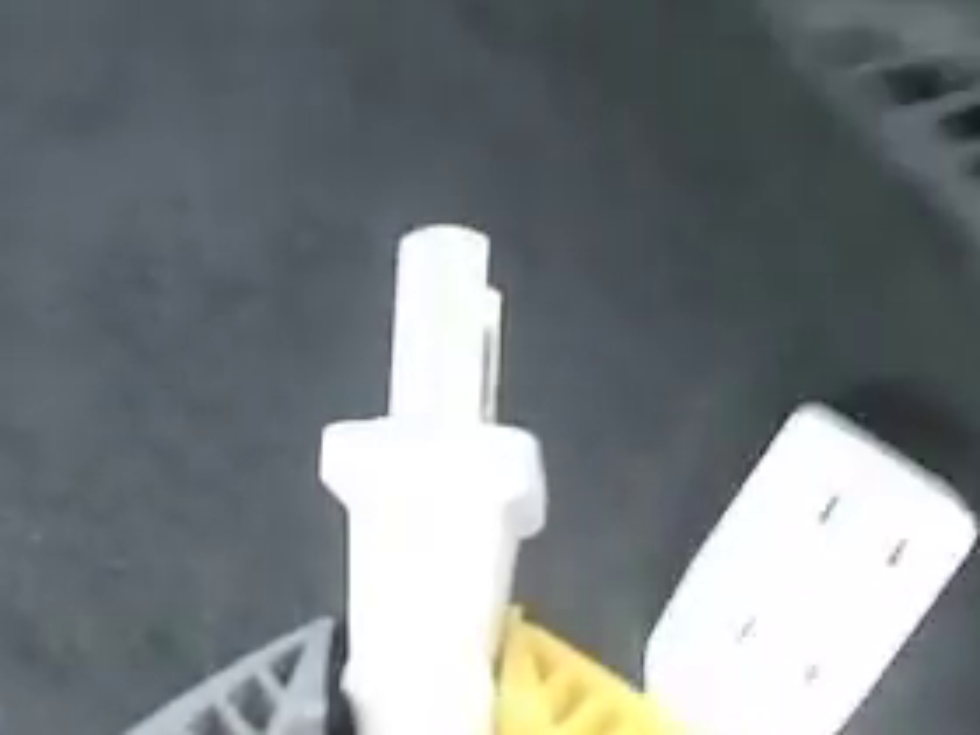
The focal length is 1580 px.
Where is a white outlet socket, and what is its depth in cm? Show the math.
Location: (806, 589)
Endpoints: (712, 536), (893, 656)
Span in the image = sqrt((893 - 712)**2 + (656 - 536)**2) = 217 px
Real span ~ 3.3 cm
Distance = focal length * real span / span in the image = 1580 * 3.3 / 217 = 24.0 cm
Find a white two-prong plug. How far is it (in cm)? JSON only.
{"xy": [421, 600], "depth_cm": 12.3}
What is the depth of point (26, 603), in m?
0.283
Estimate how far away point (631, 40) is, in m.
0.246
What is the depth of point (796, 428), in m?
0.246
